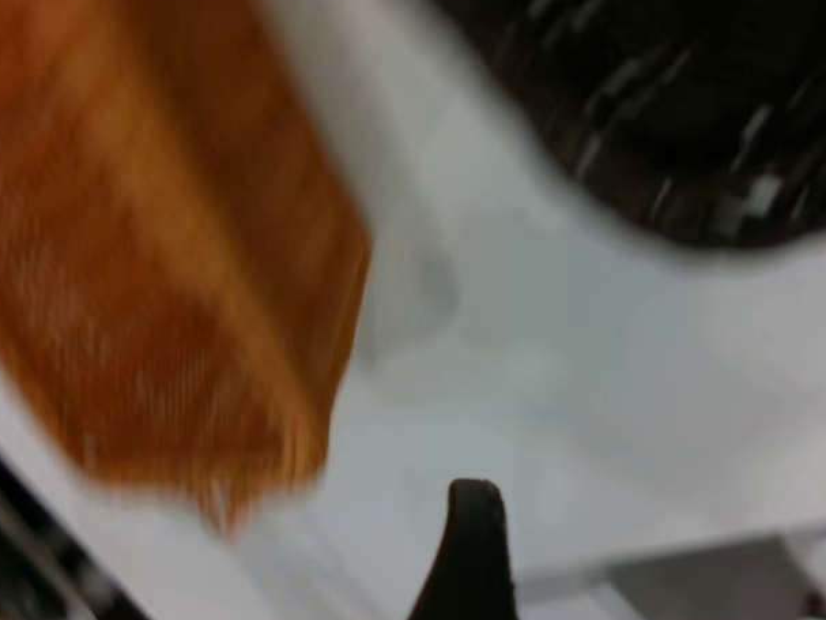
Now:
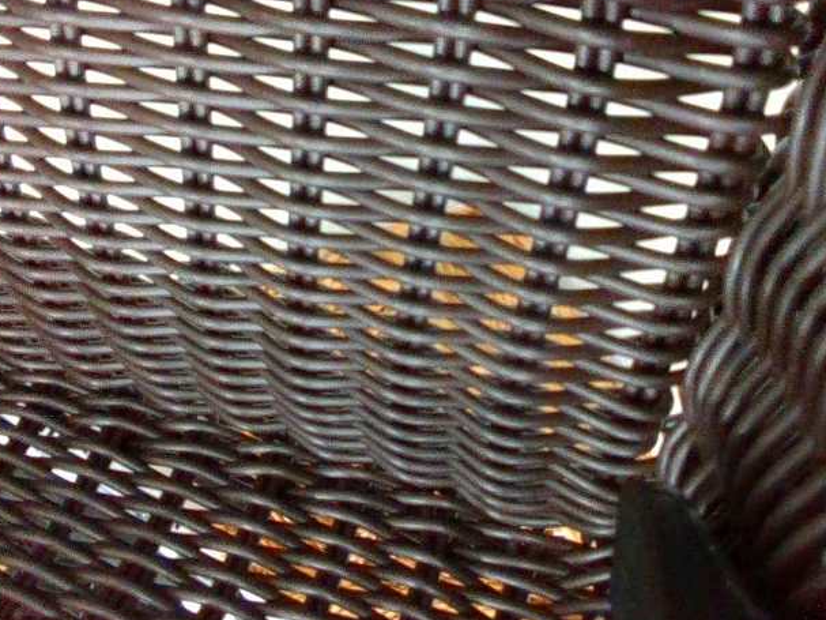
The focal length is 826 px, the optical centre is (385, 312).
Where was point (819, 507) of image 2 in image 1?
on the gripper
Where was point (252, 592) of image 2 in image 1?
out of view
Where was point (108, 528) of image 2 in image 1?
out of view
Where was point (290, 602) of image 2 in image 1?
out of view
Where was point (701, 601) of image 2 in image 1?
on the gripper
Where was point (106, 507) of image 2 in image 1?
out of view
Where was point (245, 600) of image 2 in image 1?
out of view
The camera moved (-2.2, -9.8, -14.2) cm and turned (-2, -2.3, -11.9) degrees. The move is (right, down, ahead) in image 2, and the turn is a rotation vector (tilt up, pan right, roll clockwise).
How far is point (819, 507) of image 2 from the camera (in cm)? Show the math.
In image 1: it moves with the camera, so can't triangulate
Depth ≈ 10.1 cm
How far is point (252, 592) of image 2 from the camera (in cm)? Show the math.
In image 1: out of view, so can't triangulate
Depth ≈ 18.2 cm
